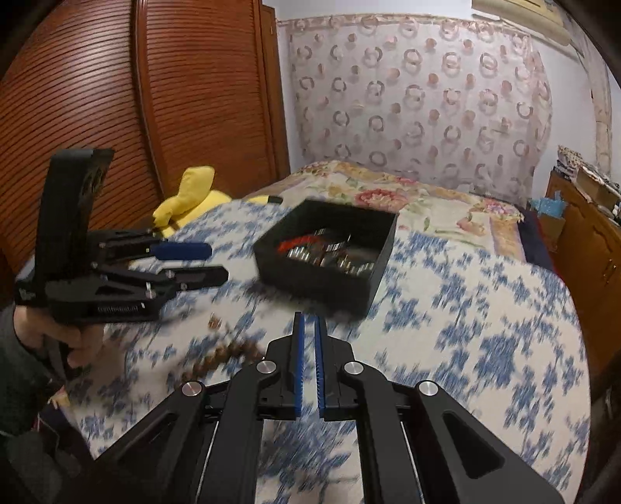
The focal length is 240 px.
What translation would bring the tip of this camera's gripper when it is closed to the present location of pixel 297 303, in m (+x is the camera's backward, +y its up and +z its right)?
(-0.124, -0.009, -0.013)

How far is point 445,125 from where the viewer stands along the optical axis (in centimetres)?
144.9

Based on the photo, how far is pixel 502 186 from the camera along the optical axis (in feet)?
4.689

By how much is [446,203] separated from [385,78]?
1.264 m

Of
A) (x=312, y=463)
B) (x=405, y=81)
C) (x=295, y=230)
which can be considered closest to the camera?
(x=312, y=463)

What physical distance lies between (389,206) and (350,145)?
122.8 cm

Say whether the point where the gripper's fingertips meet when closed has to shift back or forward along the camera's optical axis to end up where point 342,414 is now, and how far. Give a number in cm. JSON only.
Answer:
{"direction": "back", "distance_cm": 6.2}

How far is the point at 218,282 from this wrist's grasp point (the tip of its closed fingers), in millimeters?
90

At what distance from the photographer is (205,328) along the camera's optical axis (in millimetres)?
233

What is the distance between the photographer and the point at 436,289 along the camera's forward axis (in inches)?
9.74

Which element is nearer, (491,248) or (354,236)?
(354,236)

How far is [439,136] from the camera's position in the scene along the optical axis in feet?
5.015

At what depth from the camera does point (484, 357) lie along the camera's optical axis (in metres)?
0.169

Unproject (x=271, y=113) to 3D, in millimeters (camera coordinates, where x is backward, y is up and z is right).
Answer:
(-1172, 847, -216)

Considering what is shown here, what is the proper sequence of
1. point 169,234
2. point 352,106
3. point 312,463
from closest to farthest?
point 312,463
point 169,234
point 352,106

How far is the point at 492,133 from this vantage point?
4.105 feet

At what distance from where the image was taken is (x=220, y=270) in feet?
0.583

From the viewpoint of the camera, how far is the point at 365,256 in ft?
0.985

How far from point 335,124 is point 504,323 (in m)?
2.155

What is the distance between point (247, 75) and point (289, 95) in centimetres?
115.0

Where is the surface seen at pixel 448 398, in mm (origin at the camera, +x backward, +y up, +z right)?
(-59, -45, 46)

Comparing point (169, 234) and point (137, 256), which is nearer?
point (137, 256)

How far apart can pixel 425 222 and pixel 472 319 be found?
0.807 m

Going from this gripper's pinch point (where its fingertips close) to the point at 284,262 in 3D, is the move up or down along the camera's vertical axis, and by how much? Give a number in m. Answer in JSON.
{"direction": "up", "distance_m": 0.036}

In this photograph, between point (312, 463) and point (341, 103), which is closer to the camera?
point (312, 463)

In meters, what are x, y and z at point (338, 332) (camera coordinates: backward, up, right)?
(-0.220, -0.067, 0.028)

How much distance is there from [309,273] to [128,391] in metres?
0.231
